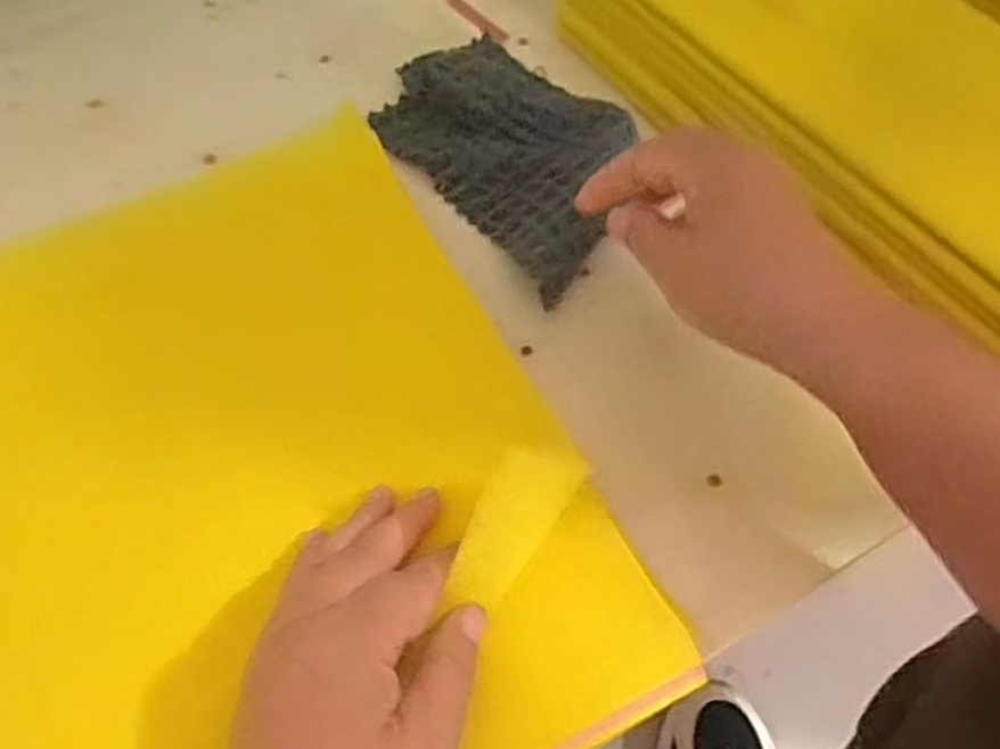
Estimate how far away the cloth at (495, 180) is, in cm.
48.3
